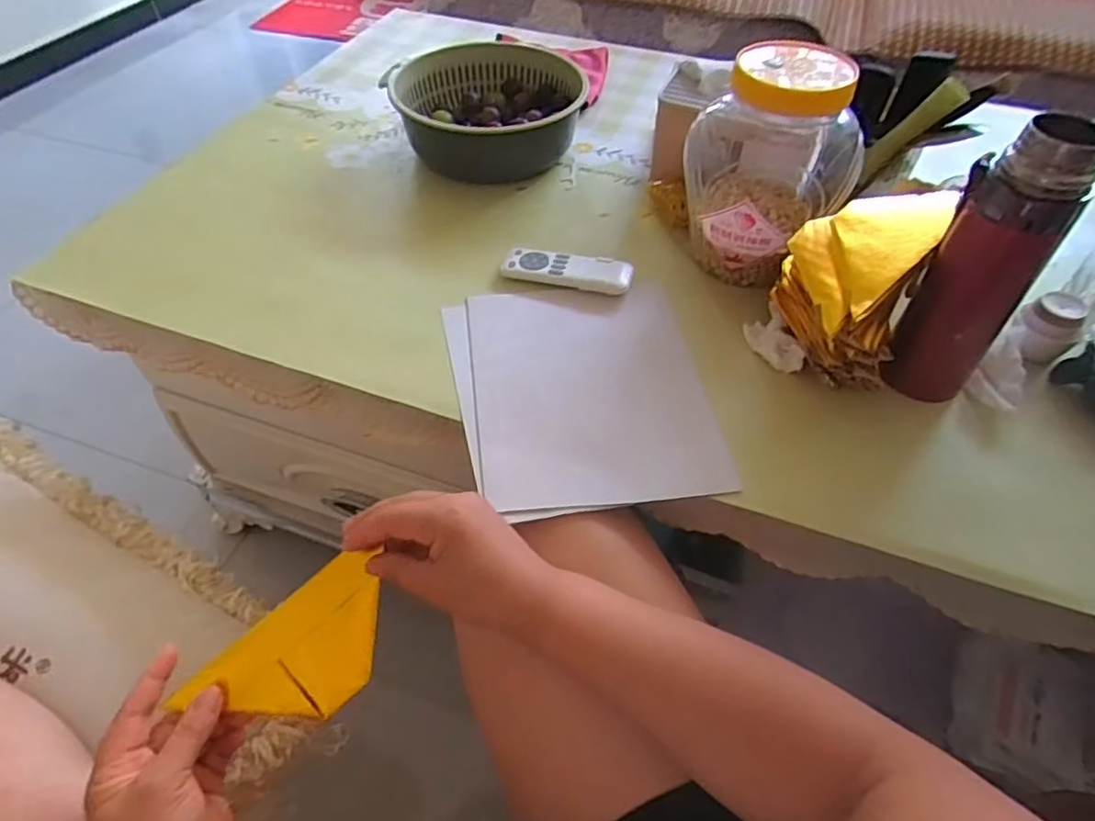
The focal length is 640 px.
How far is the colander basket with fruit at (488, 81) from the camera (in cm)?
77.6
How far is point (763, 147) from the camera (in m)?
0.52
